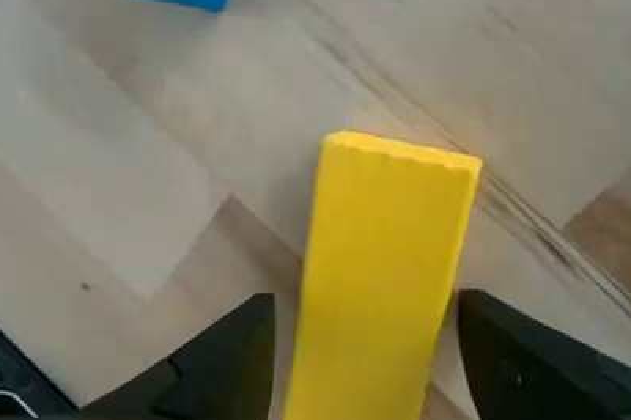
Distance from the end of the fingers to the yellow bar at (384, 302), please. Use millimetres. Around 13 mm.
